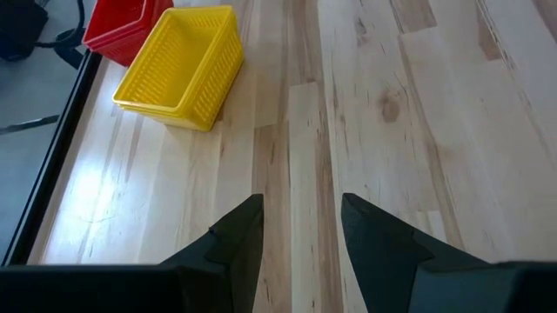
Query: How far do the arm's fingertips sit from the yellow basket near x=178, y=78?
A) 37 cm
B) 19 cm
C) 5 cm
D) 10 cm
Result: A) 37 cm
